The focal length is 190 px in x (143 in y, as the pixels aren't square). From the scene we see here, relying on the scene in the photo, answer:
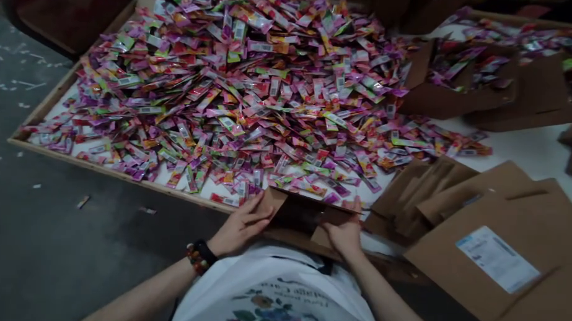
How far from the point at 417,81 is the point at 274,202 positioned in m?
0.548

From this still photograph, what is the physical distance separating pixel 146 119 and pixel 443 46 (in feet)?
2.941

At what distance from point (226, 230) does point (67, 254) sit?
1.729m

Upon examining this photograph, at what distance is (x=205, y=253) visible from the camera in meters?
0.337

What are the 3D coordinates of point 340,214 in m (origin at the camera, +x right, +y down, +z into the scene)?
(0.112, 0.153, 0.467)

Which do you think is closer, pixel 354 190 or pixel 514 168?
pixel 514 168

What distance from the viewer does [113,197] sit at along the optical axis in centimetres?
122.9

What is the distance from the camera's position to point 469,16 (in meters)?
0.723

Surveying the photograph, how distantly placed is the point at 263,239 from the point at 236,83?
1.668 ft

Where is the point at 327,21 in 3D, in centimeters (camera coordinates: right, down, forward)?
(11.0, -49.1, 47.0)

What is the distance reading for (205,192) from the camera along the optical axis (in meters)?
0.623

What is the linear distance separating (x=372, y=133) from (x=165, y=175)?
0.698m

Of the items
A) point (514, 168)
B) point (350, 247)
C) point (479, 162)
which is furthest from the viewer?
point (479, 162)

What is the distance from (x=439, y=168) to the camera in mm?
523

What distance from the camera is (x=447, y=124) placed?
703mm

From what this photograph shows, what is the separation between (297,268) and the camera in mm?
318

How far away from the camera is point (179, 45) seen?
0.421 m

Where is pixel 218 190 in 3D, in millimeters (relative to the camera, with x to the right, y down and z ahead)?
(-220, 124, 622)

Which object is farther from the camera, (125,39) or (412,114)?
(412,114)

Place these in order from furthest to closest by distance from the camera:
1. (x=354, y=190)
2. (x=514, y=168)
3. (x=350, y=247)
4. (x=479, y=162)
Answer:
1. (x=479, y=162)
2. (x=354, y=190)
3. (x=514, y=168)
4. (x=350, y=247)

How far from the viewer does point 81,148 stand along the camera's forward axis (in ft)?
1.955

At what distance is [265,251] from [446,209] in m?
0.376
